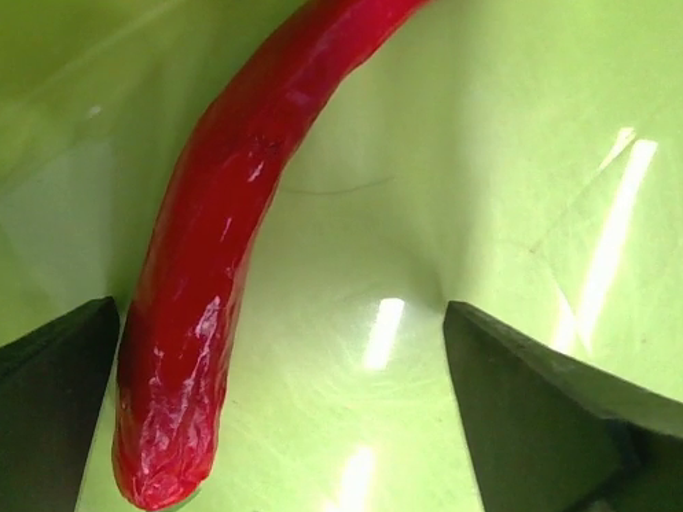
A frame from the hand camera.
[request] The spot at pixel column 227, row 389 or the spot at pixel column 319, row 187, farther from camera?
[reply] spot at pixel column 227, row 389
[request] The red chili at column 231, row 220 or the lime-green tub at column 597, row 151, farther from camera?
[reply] lime-green tub
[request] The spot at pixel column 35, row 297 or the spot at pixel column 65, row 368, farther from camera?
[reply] spot at pixel column 35, row 297
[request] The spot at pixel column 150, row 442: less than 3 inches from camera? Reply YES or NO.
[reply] NO
